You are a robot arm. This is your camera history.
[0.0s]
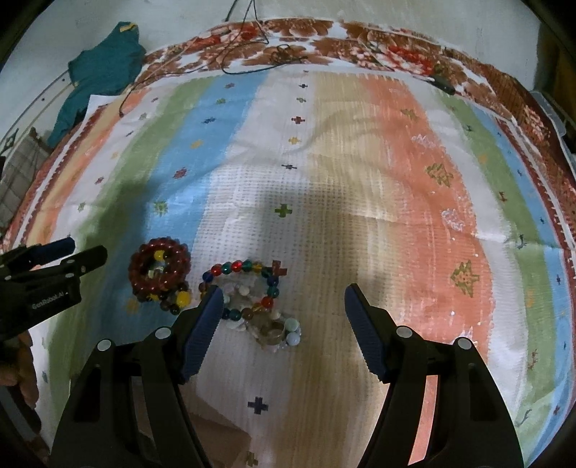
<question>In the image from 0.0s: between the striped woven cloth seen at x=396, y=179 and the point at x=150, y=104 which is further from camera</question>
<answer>point at x=150, y=104</answer>
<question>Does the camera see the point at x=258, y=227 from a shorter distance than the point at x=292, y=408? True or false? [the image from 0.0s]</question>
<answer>False.</answer>
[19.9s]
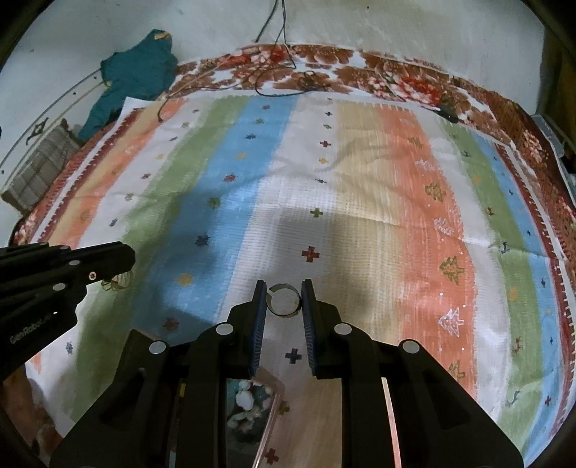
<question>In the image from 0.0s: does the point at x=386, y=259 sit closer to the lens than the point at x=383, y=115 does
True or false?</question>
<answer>True.</answer>
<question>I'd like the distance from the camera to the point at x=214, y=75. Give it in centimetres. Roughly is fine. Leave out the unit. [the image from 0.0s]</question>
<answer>41</answer>
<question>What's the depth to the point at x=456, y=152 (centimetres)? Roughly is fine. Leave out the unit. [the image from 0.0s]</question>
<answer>25</answer>
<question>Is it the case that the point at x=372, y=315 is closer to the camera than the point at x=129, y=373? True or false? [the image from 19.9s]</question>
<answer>False.</answer>
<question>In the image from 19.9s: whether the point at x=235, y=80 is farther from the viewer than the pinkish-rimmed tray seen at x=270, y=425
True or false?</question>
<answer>True.</answer>
